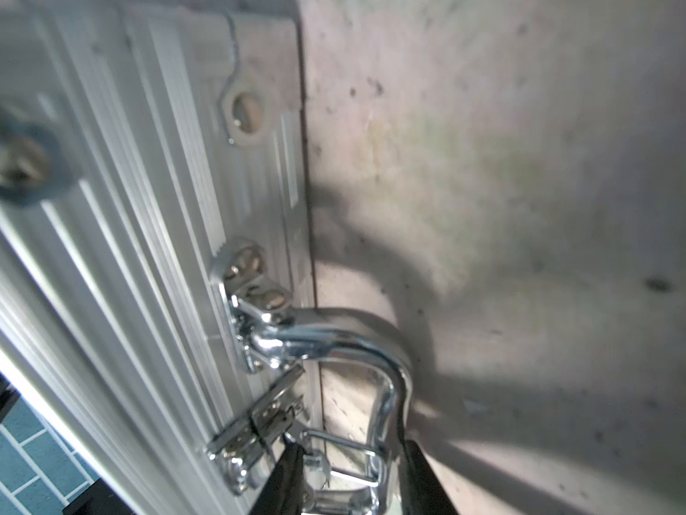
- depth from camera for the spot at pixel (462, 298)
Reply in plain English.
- Looking through the camera, the spot at pixel (462, 298) is about 6.3 cm away.
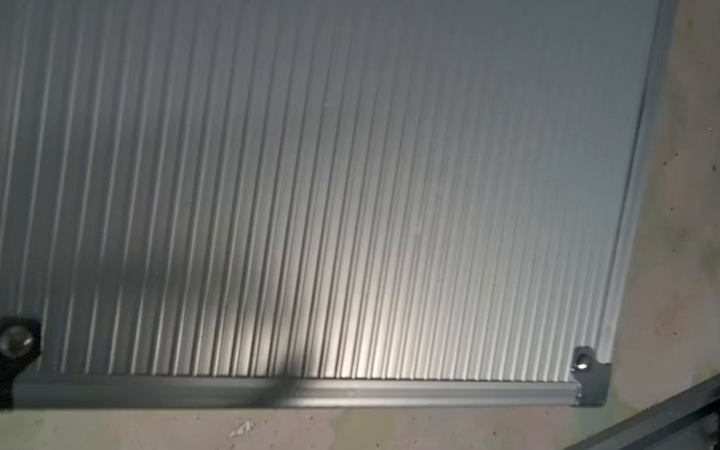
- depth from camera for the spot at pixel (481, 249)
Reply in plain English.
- Looking through the camera, the spot at pixel (481, 249) is about 15.0 cm away.
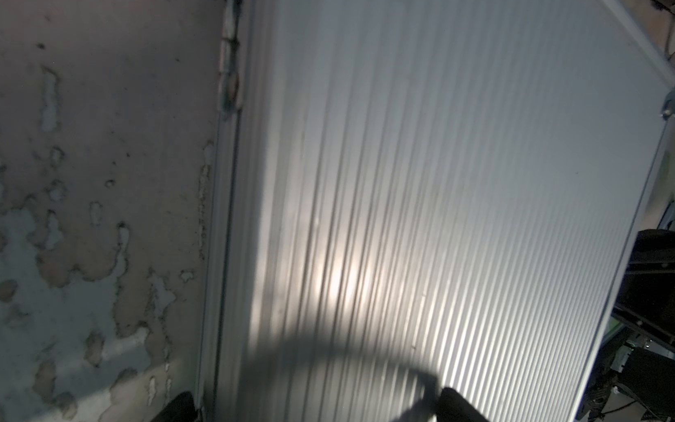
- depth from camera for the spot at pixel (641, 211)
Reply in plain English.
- Looking through the camera, the spot at pixel (641, 211) is about 14.6 cm away.
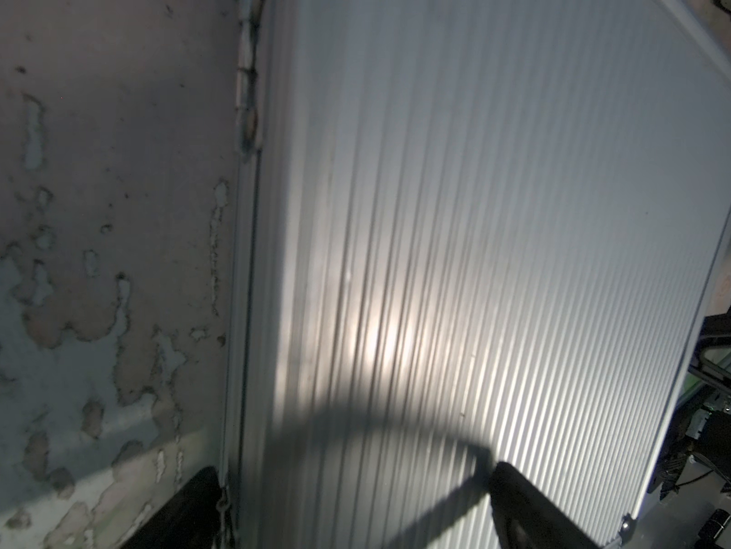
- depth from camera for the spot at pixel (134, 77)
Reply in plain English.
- Looking through the camera, the spot at pixel (134, 77) is about 8.2 cm away.
